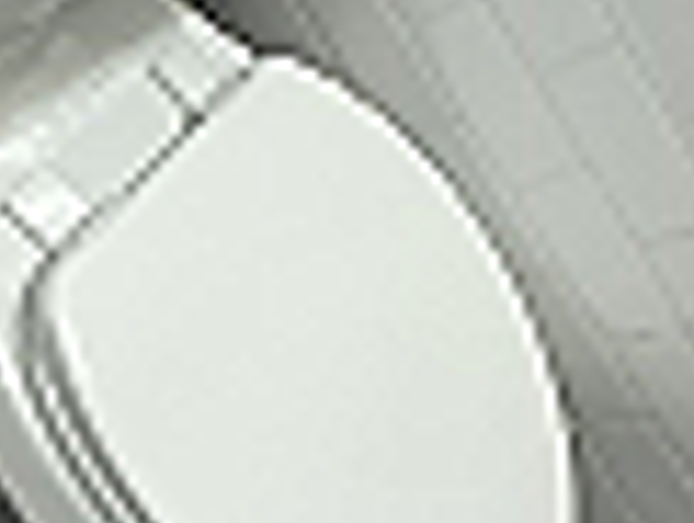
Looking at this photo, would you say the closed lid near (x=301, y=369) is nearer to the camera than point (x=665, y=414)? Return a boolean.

True

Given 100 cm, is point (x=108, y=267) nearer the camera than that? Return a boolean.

True

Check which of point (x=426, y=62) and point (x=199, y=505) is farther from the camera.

Point (x=426, y=62)

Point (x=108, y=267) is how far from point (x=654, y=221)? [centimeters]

38.4 cm

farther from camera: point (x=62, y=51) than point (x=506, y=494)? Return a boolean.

False

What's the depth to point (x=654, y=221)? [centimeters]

73.6 cm

